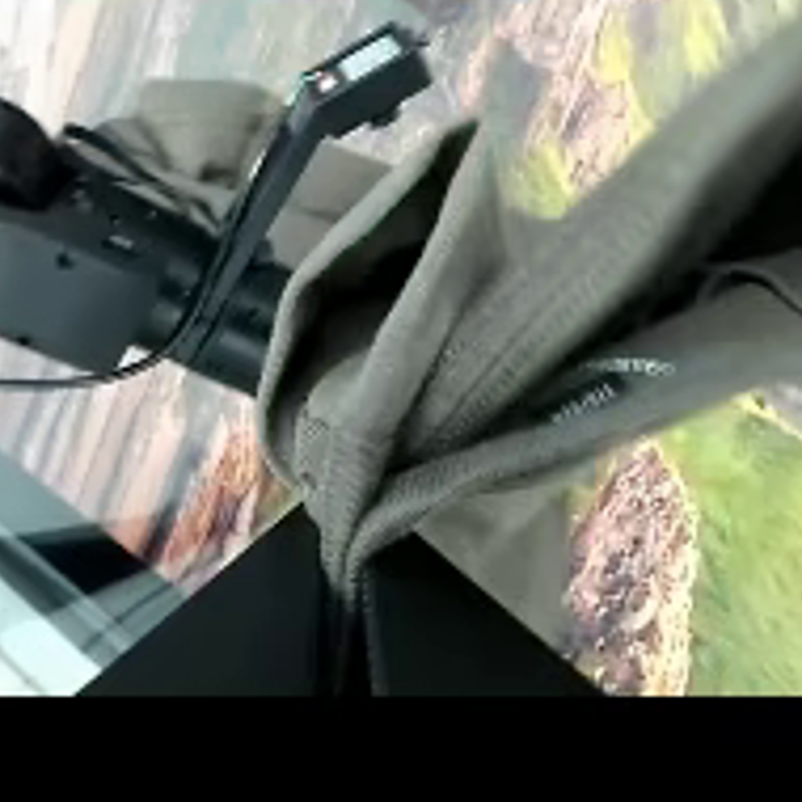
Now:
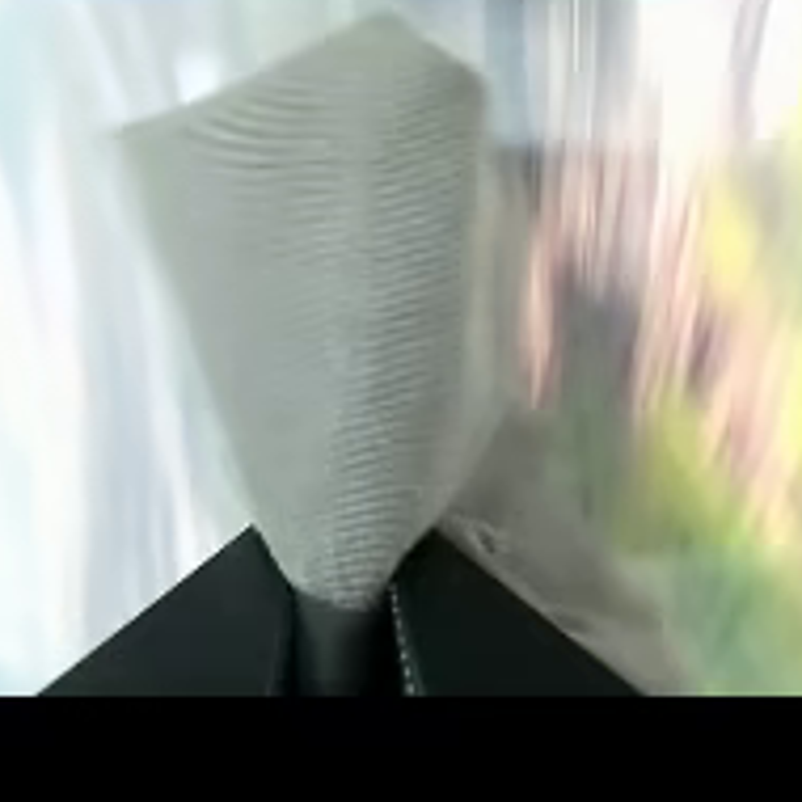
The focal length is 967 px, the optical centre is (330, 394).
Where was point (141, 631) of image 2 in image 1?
on the gripper
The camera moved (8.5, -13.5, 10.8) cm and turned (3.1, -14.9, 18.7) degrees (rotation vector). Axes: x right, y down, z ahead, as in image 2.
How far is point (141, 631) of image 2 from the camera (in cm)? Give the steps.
In image 1: it moves with the camera, so can't triangulate
Depth by eye ≈ 15.7 cm
